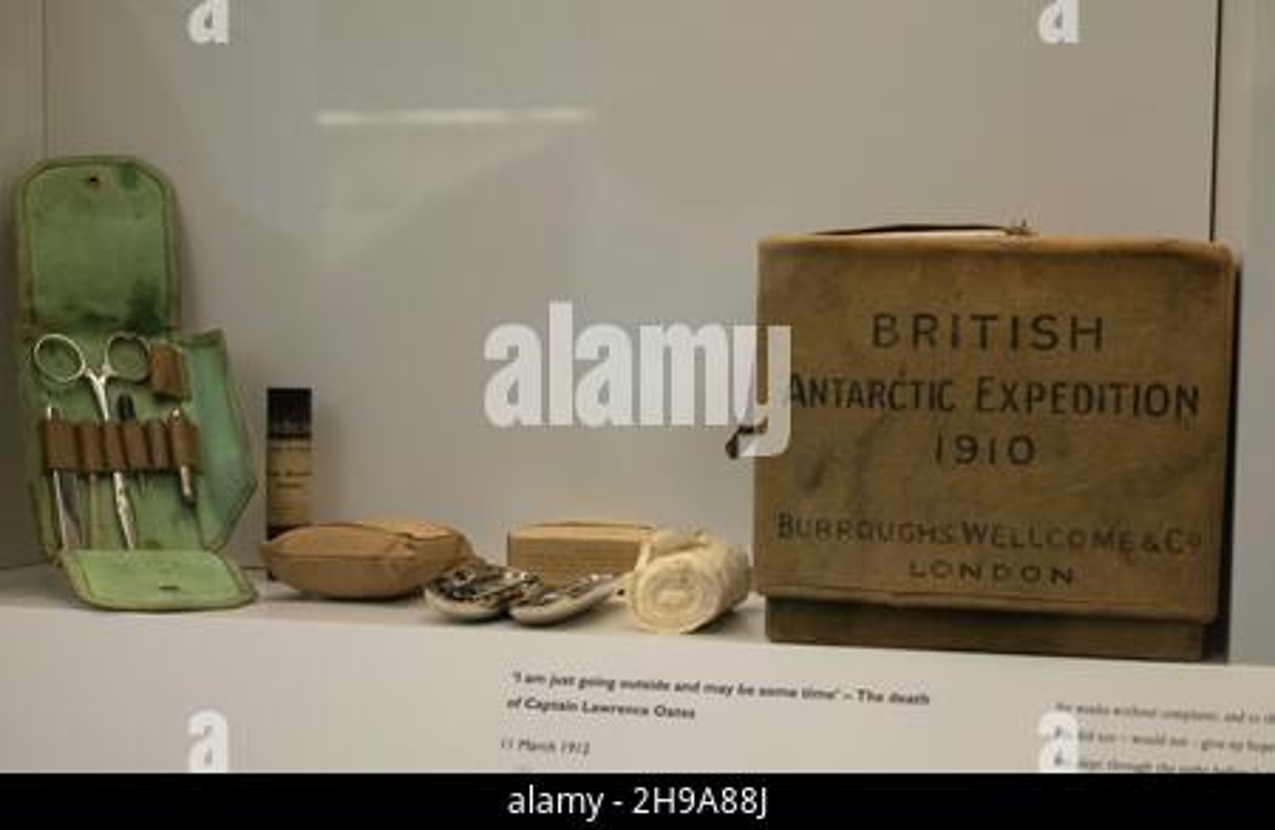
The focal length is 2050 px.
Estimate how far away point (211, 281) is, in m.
1.220
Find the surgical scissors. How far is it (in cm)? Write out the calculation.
Position in the image: (97, 381)
Endpoints: (75, 341), (134, 548)
Span in pixels = √((134 − 75)² + (548 − 341)²) = 215 px
Physical span ≈ 12.2 cm
Depth = focal length × physical span ÷ span in pixels = 2050 × 12.2 ÷ 215 = 116.3 cm
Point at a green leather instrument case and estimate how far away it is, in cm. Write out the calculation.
Position in the image: (134, 296)
Endpoints: (77, 160), (179, 607)
Span in pixels = √((179 − 77)² + (607 − 160)²) = 458 px
Physical span ≈ 26.2 cm
Depth = focal length × physical span ÷ span in pixels = 2050 × 26.2 ÷ 458 = 117.3 cm
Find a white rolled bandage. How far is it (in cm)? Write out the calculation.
Position in the image: (687, 582)
Endpoints: (630, 599), (746, 562)
Span in pixels = √((746 − 630)² + (599 − 562)²) = 122 px
Physical span ≈ 6.1 cm
Depth = focal length × physical span ÷ span in pixels = 2050 × 6.1 ÷ 122 = 102.5 cm
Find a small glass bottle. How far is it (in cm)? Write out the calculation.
Position in the image: (287, 460)
Endpoints: (287, 531), (290, 389)
Span in pixels = √((290 − 287)² + (531 − 389)²) = 142 px
Physical span ≈ 8.1 cm
Depth = focal length × physical span ÷ span in pixels = 2050 × 8.1 ÷ 142 = 116.9 cm
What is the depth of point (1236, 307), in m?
0.962
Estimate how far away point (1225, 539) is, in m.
0.975
